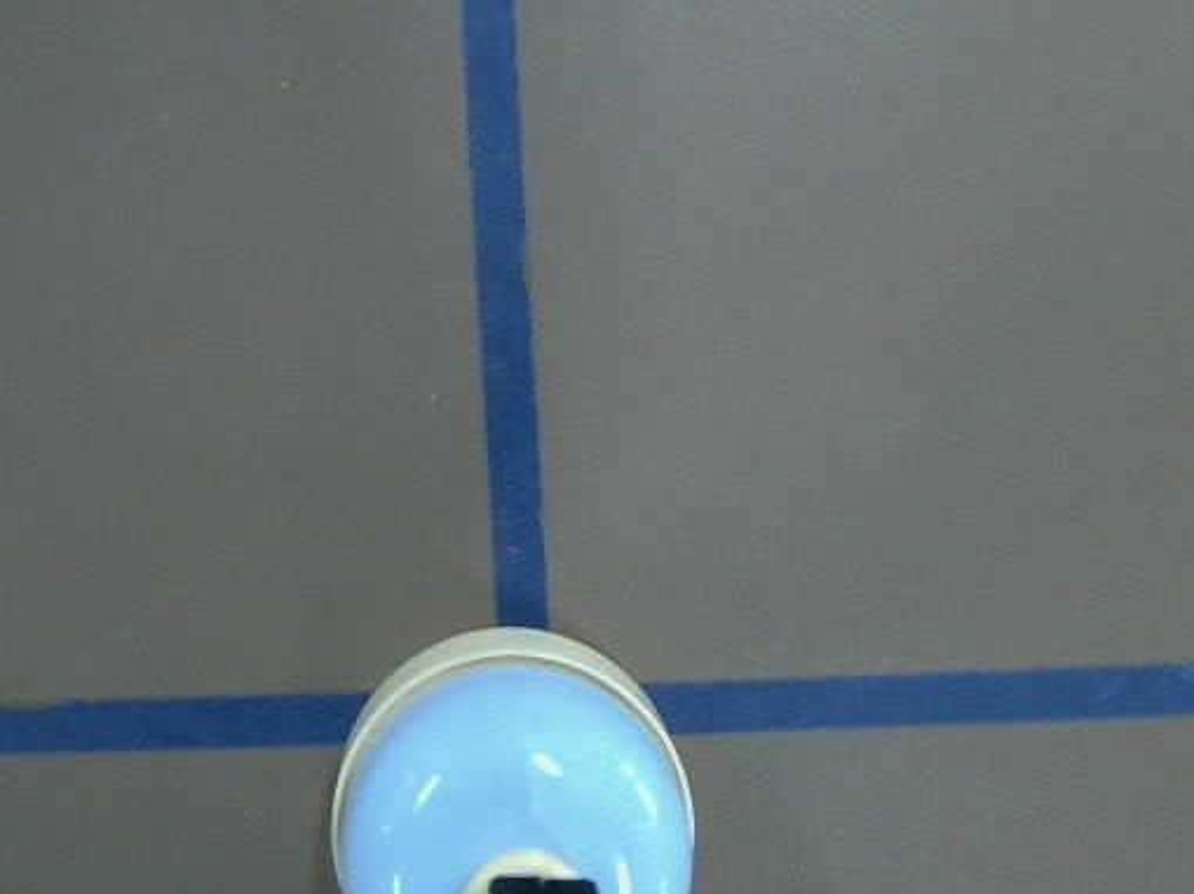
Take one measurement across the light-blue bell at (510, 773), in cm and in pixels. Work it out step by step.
True size ≈ 6.0 cm
Edges: (338, 773), (686, 773)
Apparent size = 686 - 338 = 348 px
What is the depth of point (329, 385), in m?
0.206
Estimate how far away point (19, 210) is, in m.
0.207
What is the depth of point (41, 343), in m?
0.207
